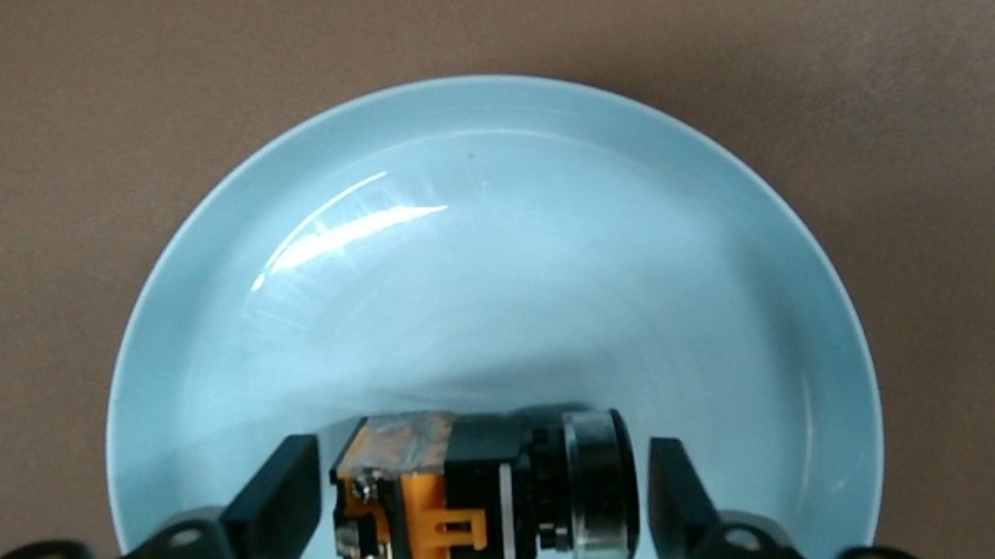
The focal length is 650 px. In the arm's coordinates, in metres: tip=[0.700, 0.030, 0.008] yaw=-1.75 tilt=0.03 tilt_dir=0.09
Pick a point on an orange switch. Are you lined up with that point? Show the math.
Orange switch: at (477, 502)
Spot straight below the gripper: (483, 481)
Gap right in the image: about 0.001 m
Gap up in the image: about 0.007 m (as if seen from straight overhead; perspective puts the point's pixel below the landing spot)
Image right, in the arm's axes = (cos(yaw), sin(yaw)) = (cos(-1.75), sin(-1.75)) = (-0.178, -0.984)
Image up, in the arm's axes = (-sin(yaw), cos(yaw)) = (0.984, -0.178)
Move = gap right * image right + gap up * image up = 0.001 * (-0.178, -0.984) + 0.007 * (0.984, -0.178) = (0.007, -0.002) m
New position = tip + move = (0.700, 0.030) + (0.007, -0.002) = (0.707, 0.028) m
Length of the move = sqrt(0.007^2 + (-0.002)^2) = 0.007 m
Lined up (within 0.02 m)? 0.007 < 0.02, so yes
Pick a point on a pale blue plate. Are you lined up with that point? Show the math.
Pale blue plate: at (484, 244)
Spot straight below the gripper: (483, 481)
Gap right in the image: about 0.001 m
Gap up in the image: about 0.059 m
Image right, in the arm's axes = (cos(yaw), sin(yaw)) = (cos(-1.75), sin(-1.75)) = (-0.178, -0.984)
Image up, in the arm's axes = (-sin(yaw), cos(yaw)) = (0.984, -0.178)
Move = gap right * image right + gap up * image up = 0.001 * (-0.178, -0.984) + 0.059 * (0.984, -0.178) = (0.058, -0.011) m
New position = tip + move = (0.700, 0.030) + (0.058, -0.011) = (0.758, 0.019) m
Length of the move = sqrt(0.058^2 + (-0.011)^2) = 0.059 m
Lined up (within 0.02 m)? 0.059 >= 0.02, so no
